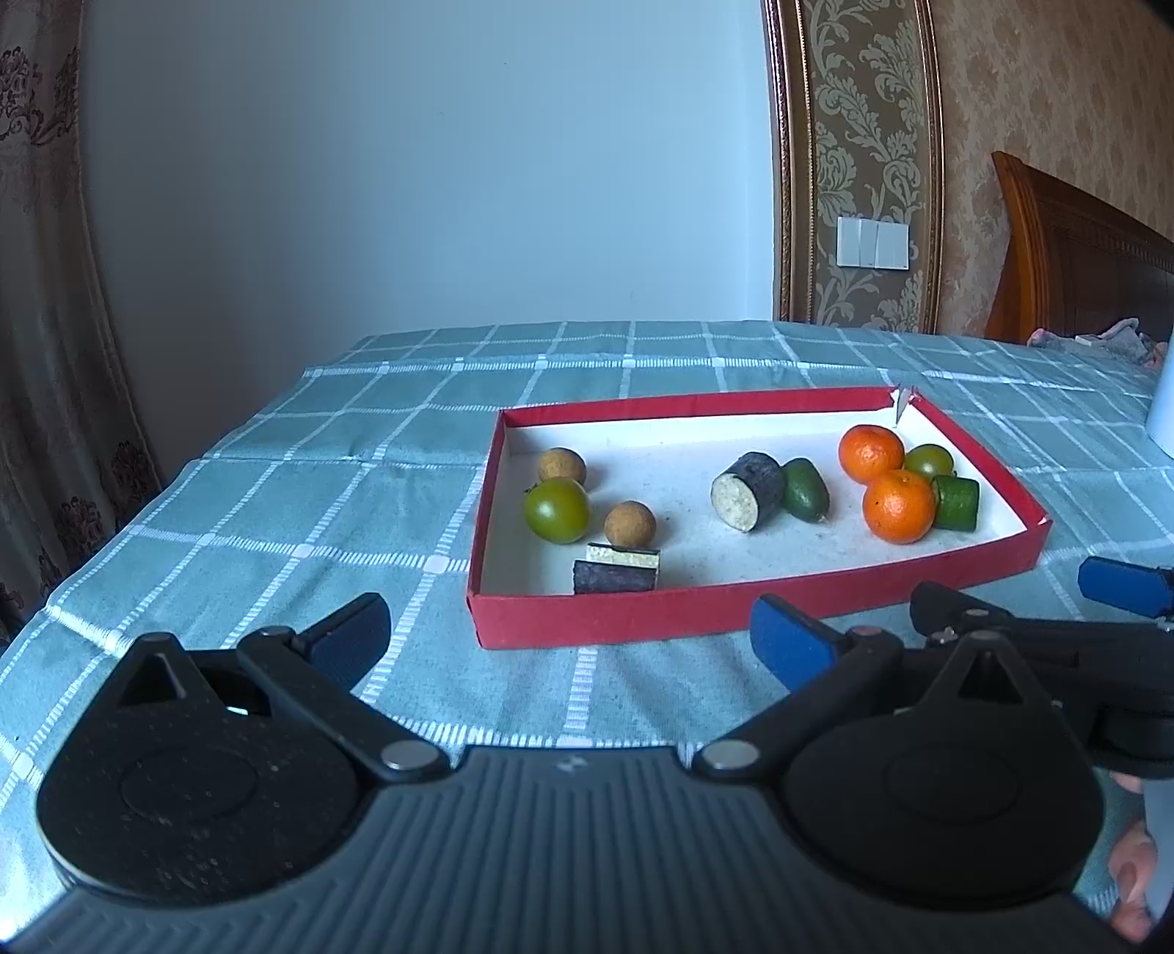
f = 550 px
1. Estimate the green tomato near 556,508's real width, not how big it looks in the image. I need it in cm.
3.3 centimeters.
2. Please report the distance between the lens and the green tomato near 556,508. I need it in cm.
27.2 centimeters.
